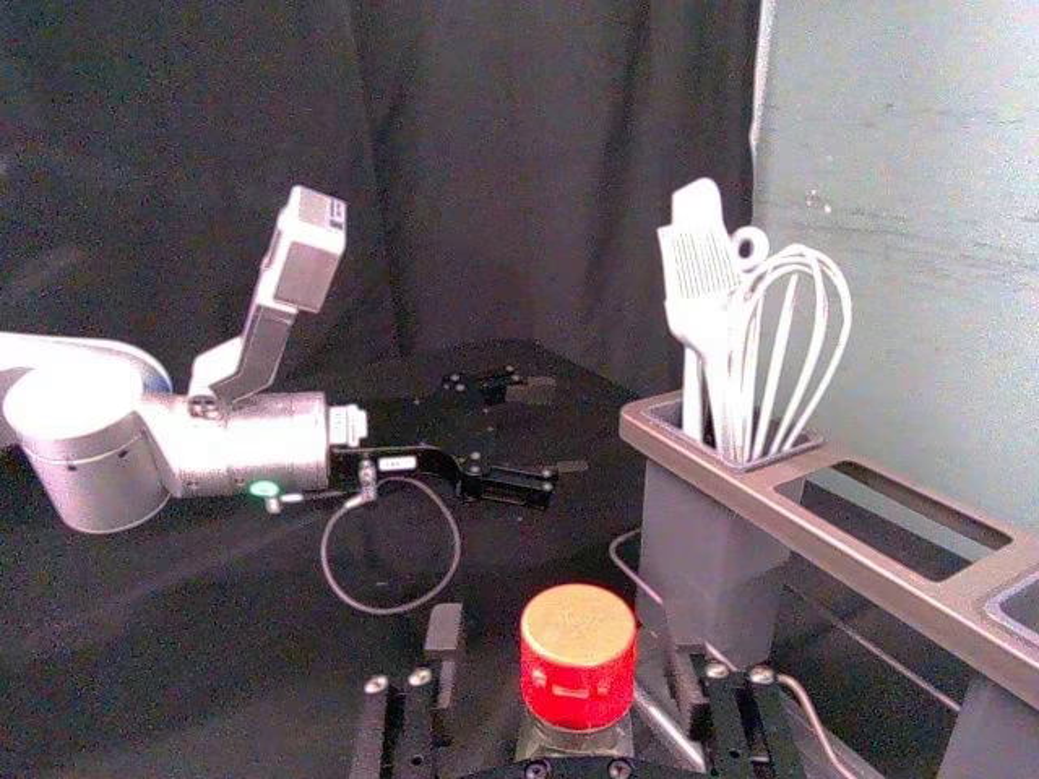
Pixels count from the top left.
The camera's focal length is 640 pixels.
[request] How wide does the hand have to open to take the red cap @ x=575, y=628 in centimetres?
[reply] 2.8 cm.
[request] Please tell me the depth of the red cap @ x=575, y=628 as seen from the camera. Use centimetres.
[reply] 15.8 cm.
